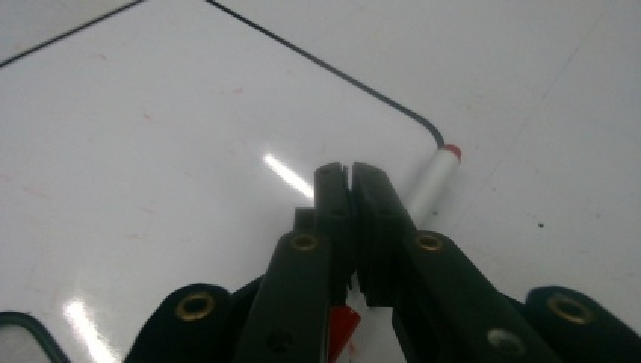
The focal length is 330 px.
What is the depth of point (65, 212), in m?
0.13
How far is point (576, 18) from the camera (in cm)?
20.9
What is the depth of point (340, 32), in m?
0.20
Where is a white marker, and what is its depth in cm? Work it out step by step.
Location: (421, 200)
Edges: (420, 177), (442, 190)
Size in the image = √((442 − 420)² + (190 − 177)²) = 26 px
Real size ≈ 1.0 cm
Distance = focal length × real size / size in the image = 330 × 1.0 / 26 = 12.7 cm
